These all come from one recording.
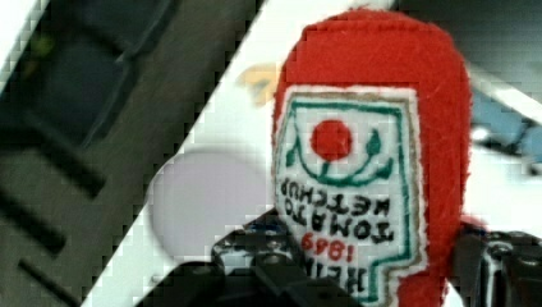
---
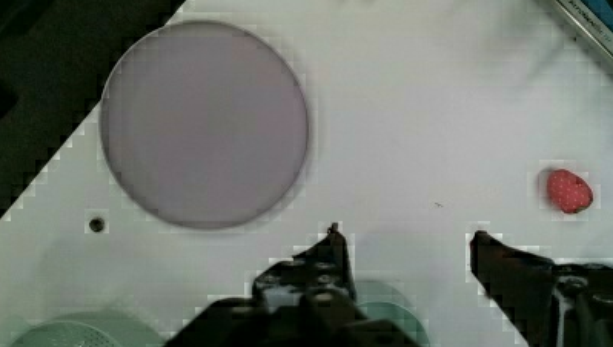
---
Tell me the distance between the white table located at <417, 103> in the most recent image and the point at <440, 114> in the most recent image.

3.0 centimetres.

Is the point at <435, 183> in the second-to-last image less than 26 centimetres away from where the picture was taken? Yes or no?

Yes.

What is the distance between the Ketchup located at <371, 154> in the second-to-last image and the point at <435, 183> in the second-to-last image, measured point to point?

2.2 centimetres.

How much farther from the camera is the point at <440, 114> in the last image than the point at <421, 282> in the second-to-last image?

42.5 centimetres.

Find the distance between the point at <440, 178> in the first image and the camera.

12.5 centimetres.

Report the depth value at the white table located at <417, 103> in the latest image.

55.9 centimetres.

